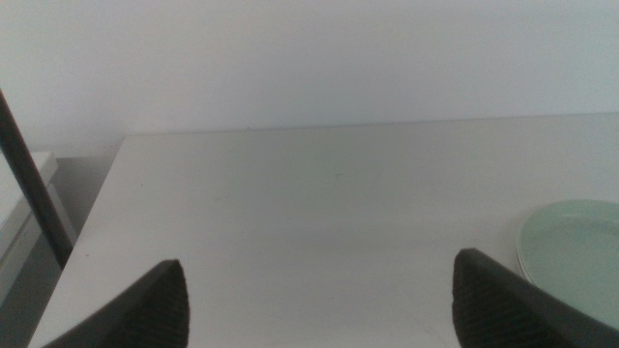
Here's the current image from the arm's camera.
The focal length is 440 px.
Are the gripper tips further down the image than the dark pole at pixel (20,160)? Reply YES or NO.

YES.

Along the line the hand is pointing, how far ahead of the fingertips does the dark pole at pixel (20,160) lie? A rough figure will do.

0.27 meters along the approach axis.

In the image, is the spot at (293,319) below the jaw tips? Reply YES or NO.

YES.

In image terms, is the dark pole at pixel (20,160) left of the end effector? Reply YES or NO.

YES

